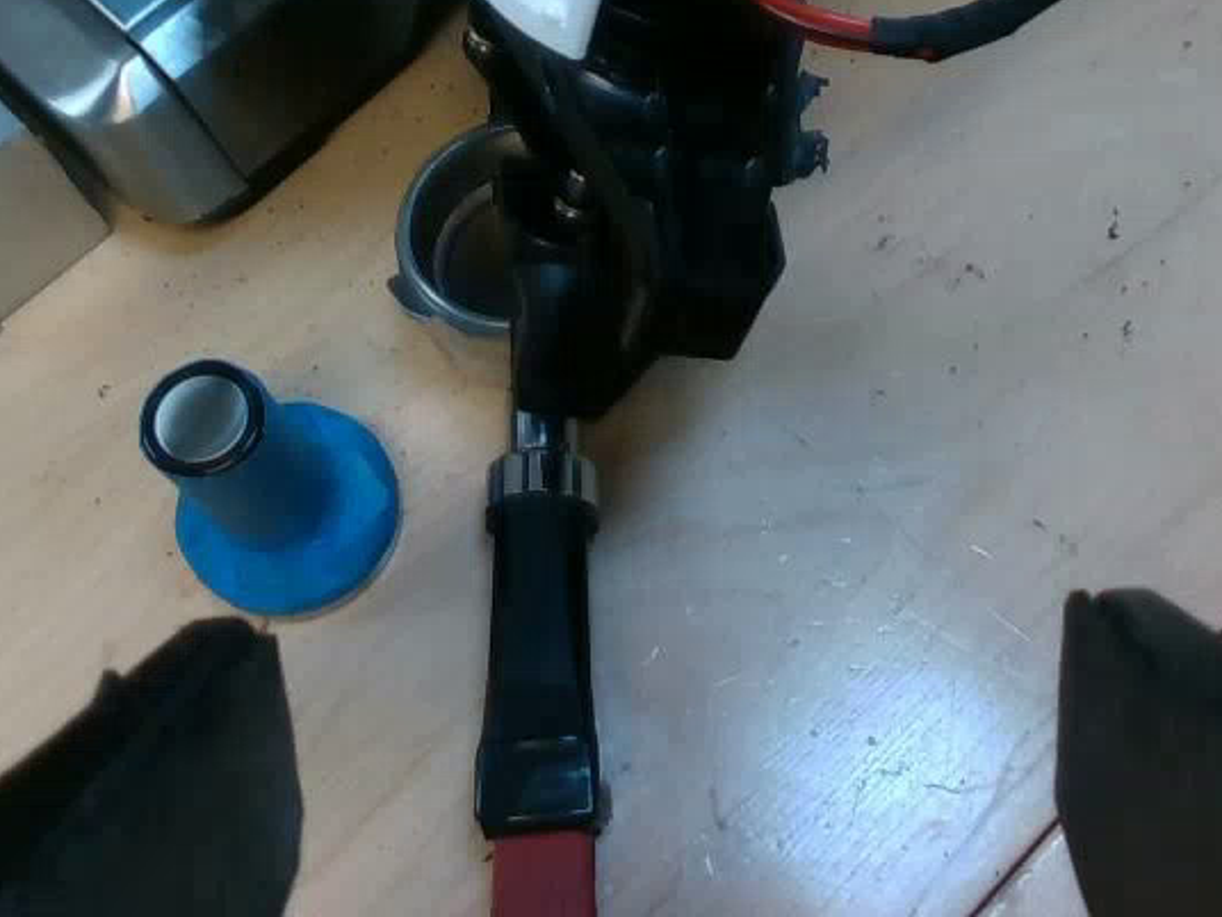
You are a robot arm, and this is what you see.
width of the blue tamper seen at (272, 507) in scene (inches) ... 1.9
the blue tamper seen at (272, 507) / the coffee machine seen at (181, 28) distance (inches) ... 4.5
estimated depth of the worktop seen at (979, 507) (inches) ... 12.8
